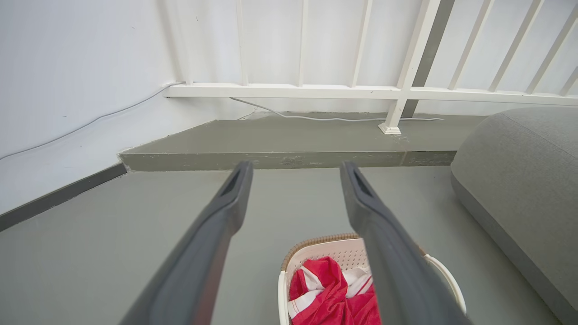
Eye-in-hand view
[INFO] the surface at <95, 156> or the basket @ <347, 255> farther away: surface at <95, 156>
[INFO] step position in the image: <293, 139>
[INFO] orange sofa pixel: Not in frame
[INFO] estimated 3D distance, the sofa @ <519, 180> to the surface at <234, 307> (centimetres): 68.3
